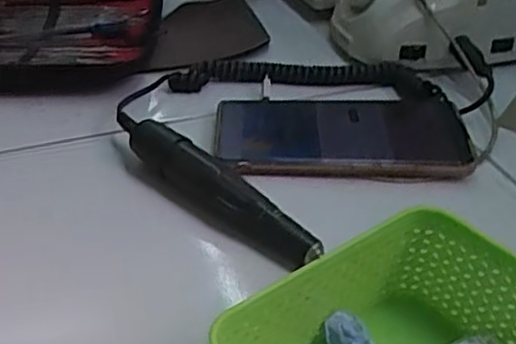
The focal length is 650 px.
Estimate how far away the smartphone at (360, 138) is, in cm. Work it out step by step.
Edges: (214, 139), (471, 139)
Real size across the line of sight ≈ 16.9 cm
Size in the image = 471 − 214 = 257 px
Distance = focal length × real size ÷ size in the image = 650 × 16.9 ÷ 257 = 42.7 cm
